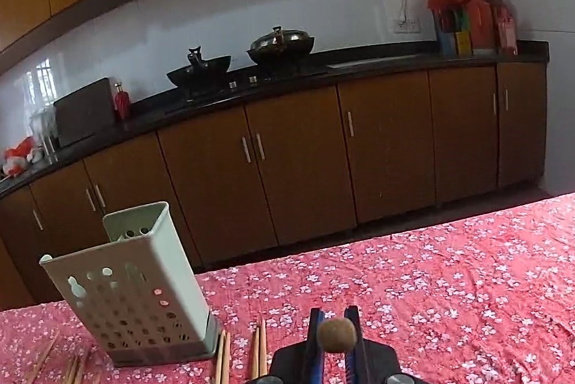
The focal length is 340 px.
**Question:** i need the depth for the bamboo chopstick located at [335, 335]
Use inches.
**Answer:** about 3.6 inches

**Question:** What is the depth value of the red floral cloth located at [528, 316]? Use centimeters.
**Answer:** about 28.0 centimeters

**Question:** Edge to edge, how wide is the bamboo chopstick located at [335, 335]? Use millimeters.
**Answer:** about 11 millimeters

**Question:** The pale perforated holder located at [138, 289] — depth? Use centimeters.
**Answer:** about 24.6 centimeters

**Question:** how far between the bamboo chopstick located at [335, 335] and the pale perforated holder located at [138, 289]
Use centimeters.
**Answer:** about 22.6 centimeters

